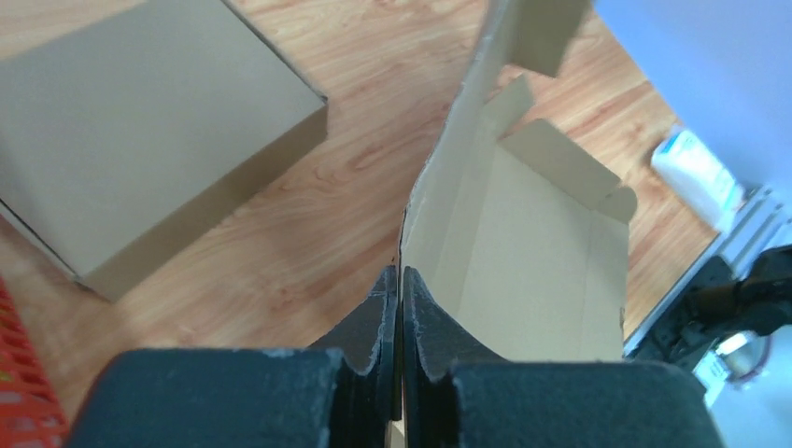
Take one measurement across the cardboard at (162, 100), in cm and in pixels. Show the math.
Physical size ≈ 26.1 cm
Opposite edges: (7, 219), (255, 30)
Size in the image = √((255 − 7)² + (219 − 30)²) = 312 px
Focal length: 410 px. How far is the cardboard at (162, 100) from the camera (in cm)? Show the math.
Depth = focal length × physical size / size in the image = 410 × 26.1 / 312 = 34.3 cm
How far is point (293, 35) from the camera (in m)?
0.488
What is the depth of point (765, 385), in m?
0.545
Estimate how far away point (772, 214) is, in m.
0.671
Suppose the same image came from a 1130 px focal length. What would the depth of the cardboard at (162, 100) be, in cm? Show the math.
Depth = focal length × physical size / size in the image = 1130 × 26.1 / 312 = 94.5 cm
